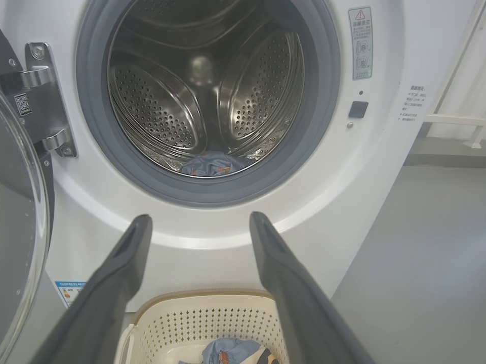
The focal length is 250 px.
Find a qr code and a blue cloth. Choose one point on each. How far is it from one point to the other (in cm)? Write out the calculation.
Qr code: at (22, 97), depth ≈ 23.6 cm
Blue cloth: at (238, 348), depth ≈ 43.8 cm
Gap in the image plane ≈ 45.3 cm
Depth gap = 43.8 - 23.6 = 20.2 cm
Total distance = √(gap in the image plane² + depth gap²) = √(45.3² + 20.2²) = 49.6 cm
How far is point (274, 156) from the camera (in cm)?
38.6
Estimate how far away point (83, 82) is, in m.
0.28
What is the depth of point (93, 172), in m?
0.34
